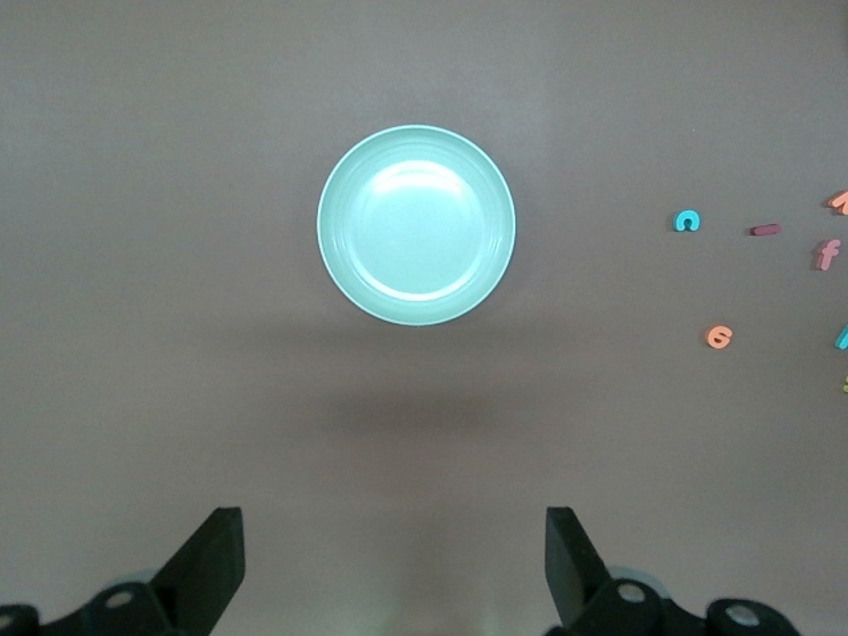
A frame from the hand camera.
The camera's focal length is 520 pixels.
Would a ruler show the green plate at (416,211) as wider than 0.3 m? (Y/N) N
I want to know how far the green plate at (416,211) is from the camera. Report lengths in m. 0.529 m
